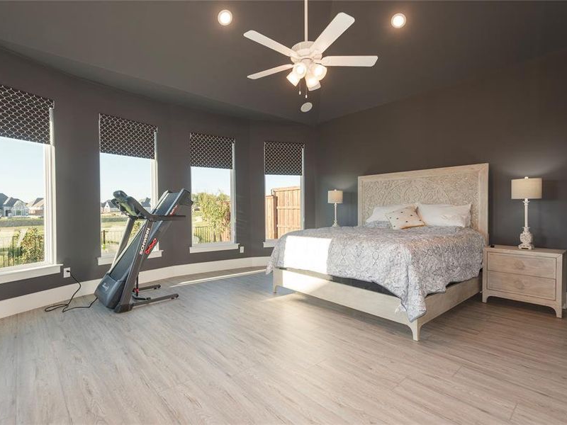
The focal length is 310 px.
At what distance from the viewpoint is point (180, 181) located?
4.98 metres

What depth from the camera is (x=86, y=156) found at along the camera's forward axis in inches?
157

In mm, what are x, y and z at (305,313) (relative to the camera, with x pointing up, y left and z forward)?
(-1074, -227, 3272)

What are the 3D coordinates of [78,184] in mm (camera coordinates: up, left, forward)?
(360, 2641, 3885)

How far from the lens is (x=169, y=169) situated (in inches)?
191

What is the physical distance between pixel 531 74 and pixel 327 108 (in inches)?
117

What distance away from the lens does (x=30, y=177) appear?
3518 millimetres

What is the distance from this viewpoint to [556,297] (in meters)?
3.13

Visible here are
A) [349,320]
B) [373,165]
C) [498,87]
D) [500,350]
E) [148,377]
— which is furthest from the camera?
[373,165]

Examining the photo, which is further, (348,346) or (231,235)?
(231,235)

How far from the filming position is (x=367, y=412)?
170 centimetres

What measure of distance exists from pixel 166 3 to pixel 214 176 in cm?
270

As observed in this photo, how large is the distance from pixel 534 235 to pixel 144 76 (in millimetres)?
5162

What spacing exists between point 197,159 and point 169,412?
414 cm

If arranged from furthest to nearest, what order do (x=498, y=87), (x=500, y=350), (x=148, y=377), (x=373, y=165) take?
1. (x=373, y=165)
2. (x=498, y=87)
3. (x=500, y=350)
4. (x=148, y=377)

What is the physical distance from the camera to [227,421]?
163 cm

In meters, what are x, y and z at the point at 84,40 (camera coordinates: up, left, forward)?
(1.87, 2.16, 3.28)

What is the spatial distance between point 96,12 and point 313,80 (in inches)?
95.3

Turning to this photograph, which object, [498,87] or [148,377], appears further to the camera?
[498,87]

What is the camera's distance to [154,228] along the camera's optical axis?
3.53 m

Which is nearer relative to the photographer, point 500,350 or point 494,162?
point 500,350

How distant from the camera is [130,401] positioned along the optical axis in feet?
5.84

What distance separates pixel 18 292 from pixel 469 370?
429cm
